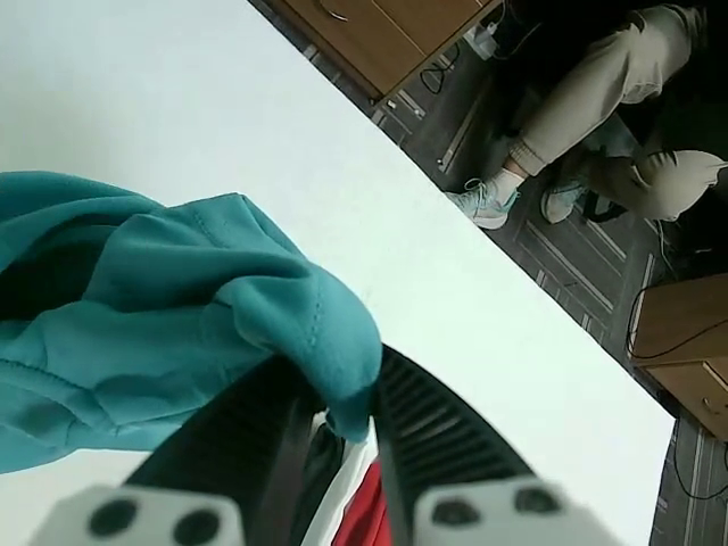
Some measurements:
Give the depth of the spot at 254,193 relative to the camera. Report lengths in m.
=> Estimated at 0.366 meters.
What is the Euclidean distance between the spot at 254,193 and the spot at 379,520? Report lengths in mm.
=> Around 229 millimeters.
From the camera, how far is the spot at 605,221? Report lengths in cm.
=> 178.8 centimeters from the camera.
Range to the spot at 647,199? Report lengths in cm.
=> It's roughly 134.0 centimeters from the lens.
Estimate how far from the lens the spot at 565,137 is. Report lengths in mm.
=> Close to 1289 millimeters.
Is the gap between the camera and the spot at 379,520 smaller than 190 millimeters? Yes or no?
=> no
